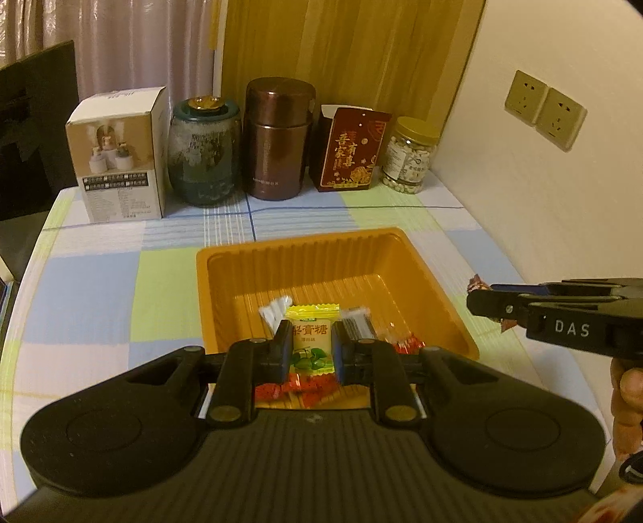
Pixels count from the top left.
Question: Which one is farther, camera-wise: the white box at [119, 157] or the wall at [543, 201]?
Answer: wall

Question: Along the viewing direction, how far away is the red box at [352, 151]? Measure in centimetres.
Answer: 49.9

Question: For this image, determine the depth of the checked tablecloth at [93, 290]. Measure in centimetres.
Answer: 31.9

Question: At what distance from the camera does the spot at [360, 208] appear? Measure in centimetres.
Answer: 53.1

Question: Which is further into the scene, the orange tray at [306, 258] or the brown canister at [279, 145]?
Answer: brown canister

